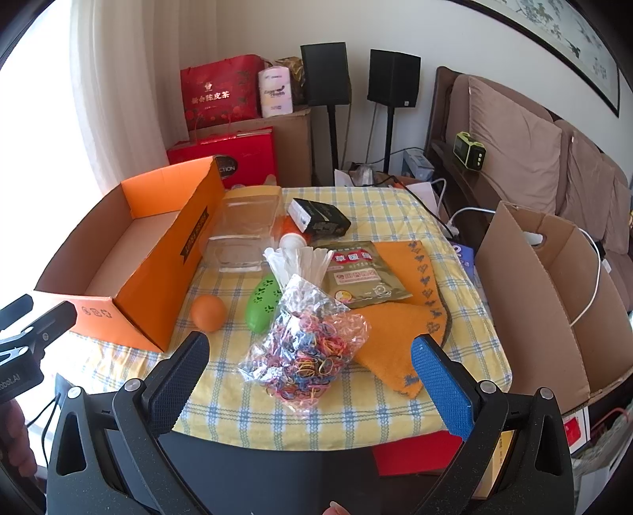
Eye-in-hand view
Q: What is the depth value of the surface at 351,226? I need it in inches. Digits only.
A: 14.3
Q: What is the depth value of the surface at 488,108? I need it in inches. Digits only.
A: 22.6
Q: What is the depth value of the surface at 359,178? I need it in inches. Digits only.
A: 28.0
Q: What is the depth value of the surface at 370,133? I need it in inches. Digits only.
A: 36.8
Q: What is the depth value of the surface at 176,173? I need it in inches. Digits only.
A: 14.7
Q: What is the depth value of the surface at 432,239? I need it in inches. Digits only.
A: 13.1
